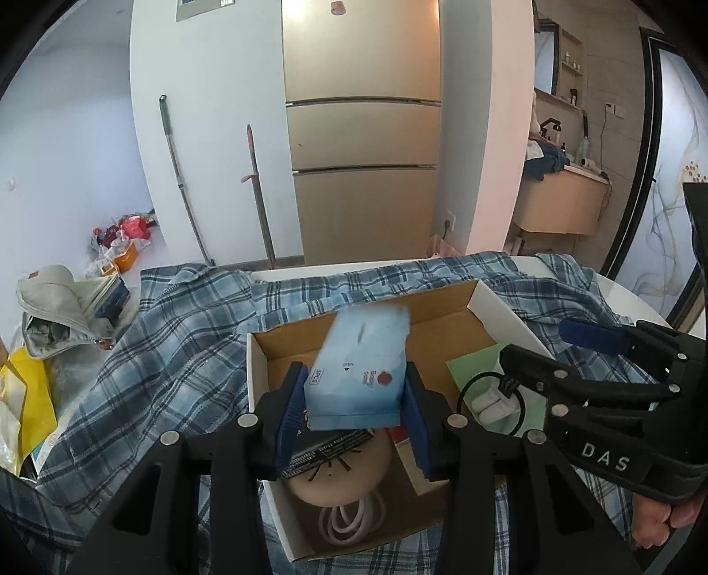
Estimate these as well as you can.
Which object, the surface at <259, 111> or the surface at <183, 423>, has more distance to the camera?
Between the surface at <259, 111> and the surface at <183, 423>, the more distant from the lens is the surface at <259, 111>.

The surface at <211, 104> — depth?
The camera is separated from the surface at <211, 104> by 967 millimeters.

Distance of the surface at <452, 98> from the lens?
In camera coordinates, the surface at <452, 98> has a depth of 1026 millimeters.

Would you say the surface at <185, 205> or the surface at <287, 354> is farther from the camera?
Checking the surface at <185, 205> against the surface at <287, 354>, the farther from the camera turns out to be the surface at <185, 205>.

